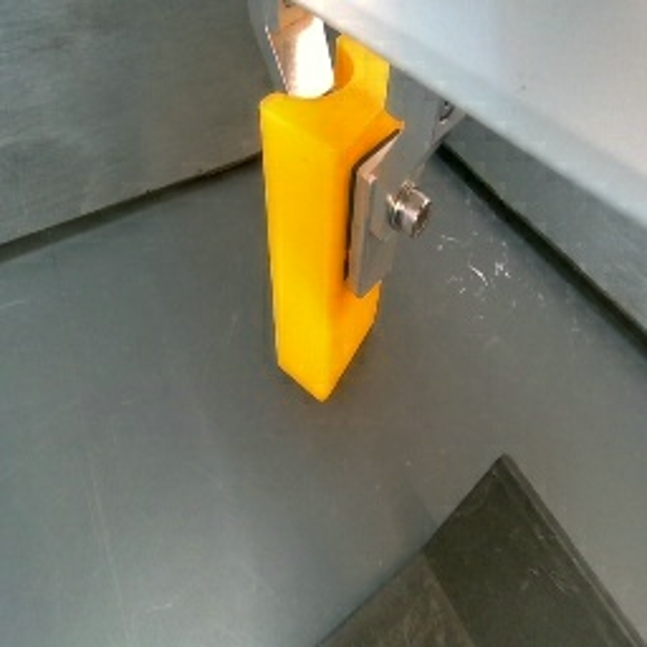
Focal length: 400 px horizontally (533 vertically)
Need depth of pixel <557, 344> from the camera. 0.204m
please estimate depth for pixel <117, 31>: 0.228m
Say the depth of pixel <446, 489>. 0.164m
